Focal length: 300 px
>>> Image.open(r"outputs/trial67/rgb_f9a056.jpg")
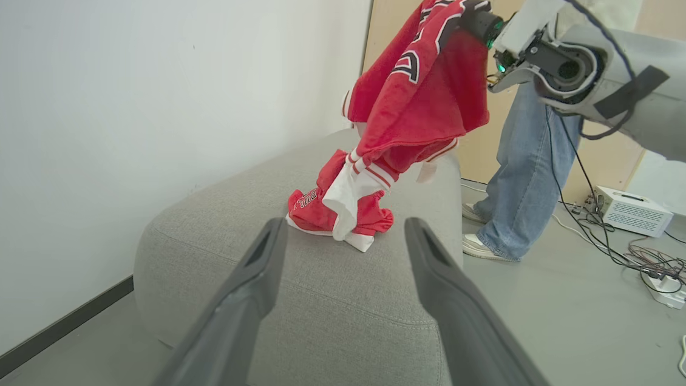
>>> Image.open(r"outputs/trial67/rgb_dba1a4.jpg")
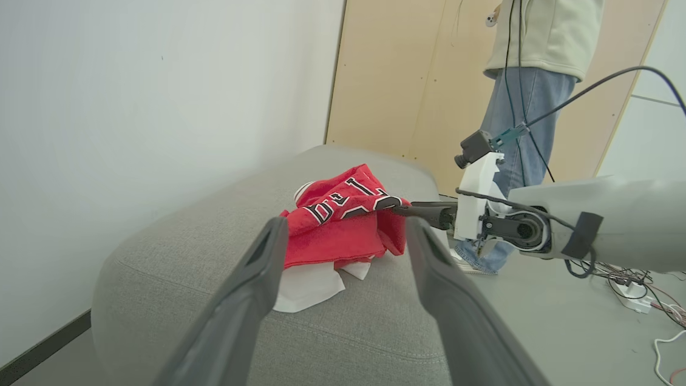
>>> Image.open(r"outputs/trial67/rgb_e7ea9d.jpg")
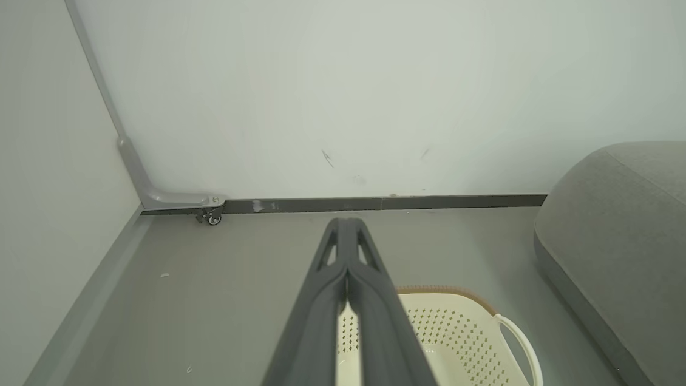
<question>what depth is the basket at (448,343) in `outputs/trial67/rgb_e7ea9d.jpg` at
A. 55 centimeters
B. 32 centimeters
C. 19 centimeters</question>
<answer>A</answer>
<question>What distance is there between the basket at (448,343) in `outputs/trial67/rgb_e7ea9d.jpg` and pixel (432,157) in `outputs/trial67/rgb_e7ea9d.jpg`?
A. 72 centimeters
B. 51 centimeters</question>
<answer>B</answer>
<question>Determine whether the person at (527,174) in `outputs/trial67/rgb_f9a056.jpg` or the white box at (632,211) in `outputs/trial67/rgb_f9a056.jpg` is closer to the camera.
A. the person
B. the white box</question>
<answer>A</answer>
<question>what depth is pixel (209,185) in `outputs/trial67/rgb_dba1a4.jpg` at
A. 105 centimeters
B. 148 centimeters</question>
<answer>A</answer>
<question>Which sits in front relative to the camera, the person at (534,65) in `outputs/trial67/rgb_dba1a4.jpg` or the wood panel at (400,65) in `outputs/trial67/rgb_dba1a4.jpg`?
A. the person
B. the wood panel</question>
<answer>A</answer>
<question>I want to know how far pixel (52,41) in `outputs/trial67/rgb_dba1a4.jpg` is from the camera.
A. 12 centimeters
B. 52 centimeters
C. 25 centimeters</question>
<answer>B</answer>
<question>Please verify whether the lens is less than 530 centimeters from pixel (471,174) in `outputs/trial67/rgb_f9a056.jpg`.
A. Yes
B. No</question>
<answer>A</answer>
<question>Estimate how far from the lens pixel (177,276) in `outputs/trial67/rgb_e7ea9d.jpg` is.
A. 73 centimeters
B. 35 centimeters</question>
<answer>A</answer>
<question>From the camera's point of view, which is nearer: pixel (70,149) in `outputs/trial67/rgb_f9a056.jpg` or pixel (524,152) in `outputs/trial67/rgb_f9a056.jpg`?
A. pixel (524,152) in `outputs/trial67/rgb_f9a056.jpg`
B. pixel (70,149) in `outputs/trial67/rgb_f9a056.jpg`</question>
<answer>B</answer>
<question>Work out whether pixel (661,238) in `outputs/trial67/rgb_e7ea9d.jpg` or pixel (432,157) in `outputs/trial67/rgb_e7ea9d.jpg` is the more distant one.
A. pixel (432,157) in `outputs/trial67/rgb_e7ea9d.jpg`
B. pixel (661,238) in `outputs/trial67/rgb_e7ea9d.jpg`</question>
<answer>A</answer>
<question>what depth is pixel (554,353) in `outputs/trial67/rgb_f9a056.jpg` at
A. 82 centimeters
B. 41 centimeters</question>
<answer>A</answer>
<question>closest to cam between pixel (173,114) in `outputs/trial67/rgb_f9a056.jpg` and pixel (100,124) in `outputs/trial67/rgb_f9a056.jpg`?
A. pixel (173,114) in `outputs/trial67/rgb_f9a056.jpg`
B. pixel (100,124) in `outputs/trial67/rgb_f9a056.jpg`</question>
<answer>B</answer>
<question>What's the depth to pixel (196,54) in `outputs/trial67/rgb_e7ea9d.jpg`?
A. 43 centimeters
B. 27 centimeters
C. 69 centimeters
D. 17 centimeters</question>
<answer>C</answer>
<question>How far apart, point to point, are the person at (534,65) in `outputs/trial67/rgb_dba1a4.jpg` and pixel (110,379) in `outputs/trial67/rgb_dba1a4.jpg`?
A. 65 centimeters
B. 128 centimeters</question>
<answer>B</answer>
